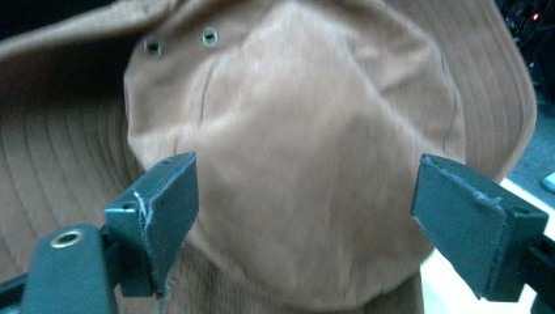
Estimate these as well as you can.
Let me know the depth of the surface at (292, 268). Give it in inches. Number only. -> 6.5
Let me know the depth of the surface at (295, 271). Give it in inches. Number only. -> 6.6
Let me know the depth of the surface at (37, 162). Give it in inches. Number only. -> 7.1
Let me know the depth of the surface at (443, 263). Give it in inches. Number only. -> 12.3
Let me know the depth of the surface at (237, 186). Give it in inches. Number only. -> 6.6
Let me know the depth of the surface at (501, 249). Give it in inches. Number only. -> 2.6
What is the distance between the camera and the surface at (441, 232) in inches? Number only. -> 3.3
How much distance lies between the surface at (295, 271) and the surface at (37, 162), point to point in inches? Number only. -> 6.9
